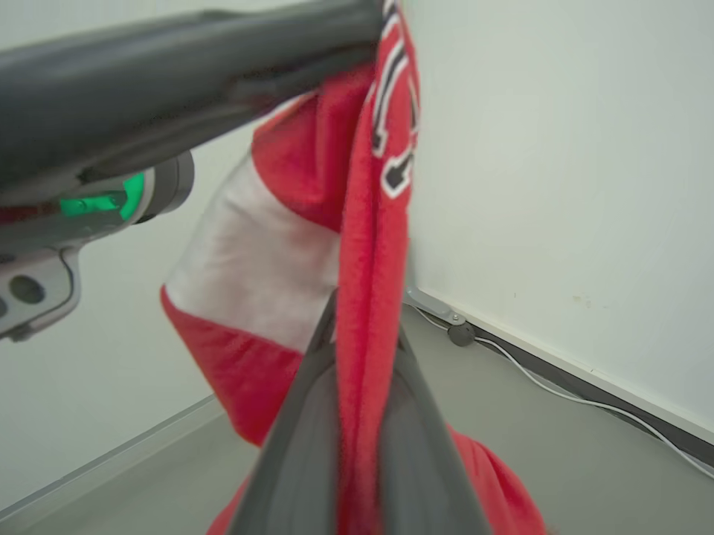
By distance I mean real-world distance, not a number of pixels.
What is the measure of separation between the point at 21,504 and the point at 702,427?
1115 millimetres

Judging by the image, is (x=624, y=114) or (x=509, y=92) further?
(x=509, y=92)

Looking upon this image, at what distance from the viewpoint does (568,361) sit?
2.213 feet

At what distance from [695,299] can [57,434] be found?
101.7cm

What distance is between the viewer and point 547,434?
61.3cm

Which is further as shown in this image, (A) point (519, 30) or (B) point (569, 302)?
(B) point (569, 302)

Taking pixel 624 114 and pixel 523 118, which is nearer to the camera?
pixel 624 114

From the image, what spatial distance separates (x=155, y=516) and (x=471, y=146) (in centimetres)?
82.2

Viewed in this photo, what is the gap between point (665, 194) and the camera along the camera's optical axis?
0.488m

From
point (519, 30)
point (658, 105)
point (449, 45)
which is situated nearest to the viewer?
point (658, 105)

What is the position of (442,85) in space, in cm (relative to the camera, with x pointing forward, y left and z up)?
(67.4, -15.6, 33.3)

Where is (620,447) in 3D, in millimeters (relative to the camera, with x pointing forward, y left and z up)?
(584, -415, -284)

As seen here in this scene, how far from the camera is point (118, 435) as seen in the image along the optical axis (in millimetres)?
679

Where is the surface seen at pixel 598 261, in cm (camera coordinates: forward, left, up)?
(58.3, -37.5, 1.0)

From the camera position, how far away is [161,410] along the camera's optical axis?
2.333 ft

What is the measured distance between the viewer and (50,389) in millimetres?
586

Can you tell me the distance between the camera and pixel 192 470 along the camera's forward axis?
0.635 m

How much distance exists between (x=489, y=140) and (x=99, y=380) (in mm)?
796

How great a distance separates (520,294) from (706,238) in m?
0.288

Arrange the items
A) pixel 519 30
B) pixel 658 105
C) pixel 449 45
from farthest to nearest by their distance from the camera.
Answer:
pixel 449 45
pixel 519 30
pixel 658 105

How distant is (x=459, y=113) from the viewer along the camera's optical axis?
2.202ft

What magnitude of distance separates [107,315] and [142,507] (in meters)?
0.322

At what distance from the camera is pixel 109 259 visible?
57.8 cm
